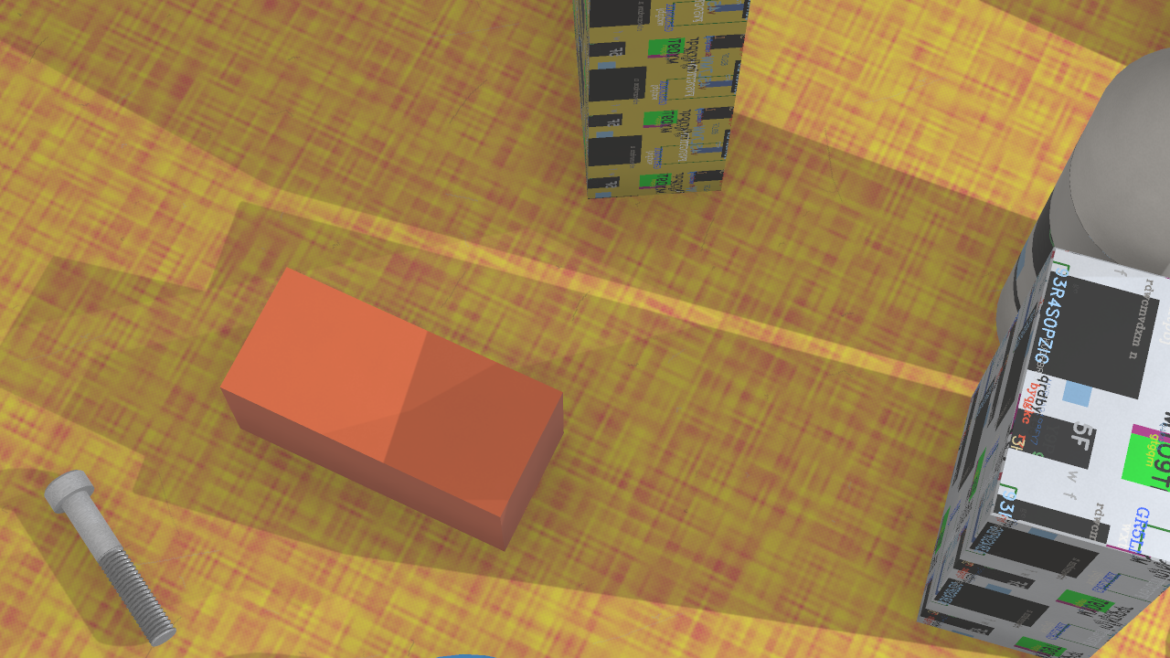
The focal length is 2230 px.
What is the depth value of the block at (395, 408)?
0.87 meters
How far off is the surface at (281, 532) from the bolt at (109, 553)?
0.07 meters
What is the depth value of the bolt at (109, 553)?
0.89 meters
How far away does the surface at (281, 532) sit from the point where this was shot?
0.91 meters
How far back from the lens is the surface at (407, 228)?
0.96 meters
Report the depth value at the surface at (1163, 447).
0.75 meters
